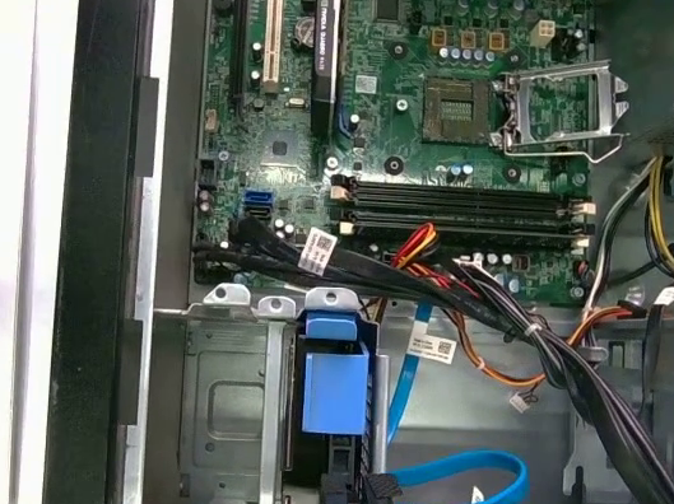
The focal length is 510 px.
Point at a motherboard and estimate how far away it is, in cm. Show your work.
Position in the image: (356, 112)
Opposite edges: (200, 148), (571, 148)
Size in the image = 571 - 200 = 371 px
Physical size: about 22.5 cm
Depth = focal length * physical size / size in the image = 510 * 22.5 / 371 = 30.9 cm
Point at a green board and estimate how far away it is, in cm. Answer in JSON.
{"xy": [381, 80], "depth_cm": 31.7}
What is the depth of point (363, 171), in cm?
31.3
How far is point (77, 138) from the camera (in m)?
0.15
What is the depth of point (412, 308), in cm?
31.9
